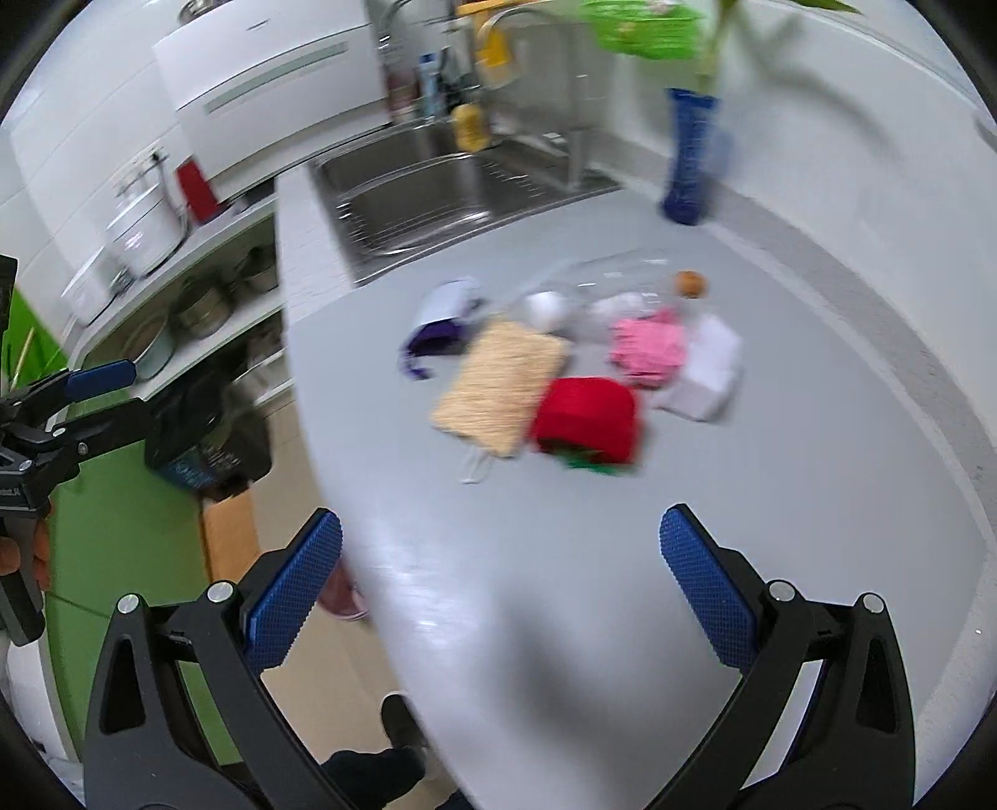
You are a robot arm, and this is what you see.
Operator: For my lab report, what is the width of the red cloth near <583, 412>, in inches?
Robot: ~2.5 in.
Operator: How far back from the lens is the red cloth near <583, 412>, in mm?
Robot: ~226 mm.
